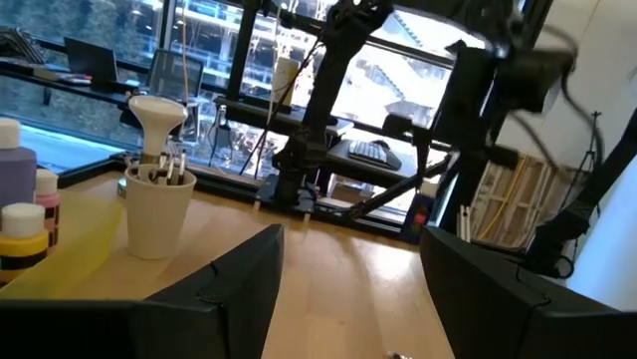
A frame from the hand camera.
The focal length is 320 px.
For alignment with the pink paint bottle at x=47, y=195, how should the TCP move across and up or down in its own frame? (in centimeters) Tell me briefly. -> Go 30.3 centimeters to the left and 7.4 centimeters down.
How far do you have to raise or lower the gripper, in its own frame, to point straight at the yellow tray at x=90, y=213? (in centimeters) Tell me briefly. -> Move 11.2 centimeters down.
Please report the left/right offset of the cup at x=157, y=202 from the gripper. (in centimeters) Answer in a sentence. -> The lateral shift required before the jaws line up with the cup at x=157, y=202 is 20.8 centimeters to the left.
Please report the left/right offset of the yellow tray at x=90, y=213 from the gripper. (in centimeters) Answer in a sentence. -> The lateral shift required before the jaws line up with the yellow tray at x=90, y=213 is 29.1 centimeters to the left.
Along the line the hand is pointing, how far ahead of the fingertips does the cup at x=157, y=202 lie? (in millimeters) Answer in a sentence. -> Measured along the approach axis, the fingertips are short of the cup at x=157, y=202 by 257 millimeters.
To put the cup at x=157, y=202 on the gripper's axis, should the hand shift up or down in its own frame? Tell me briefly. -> Shift down.
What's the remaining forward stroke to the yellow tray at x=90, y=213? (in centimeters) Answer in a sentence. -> The fingertips would draw level with the yellow tray at x=90, y=213 after a forward move of 25.2 centimeters.
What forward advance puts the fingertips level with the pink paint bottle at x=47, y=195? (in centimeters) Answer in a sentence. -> The remaining forward travel before the fingers are even with the pink paint bottle at x=47, y=195 is 21.6 centimeters.
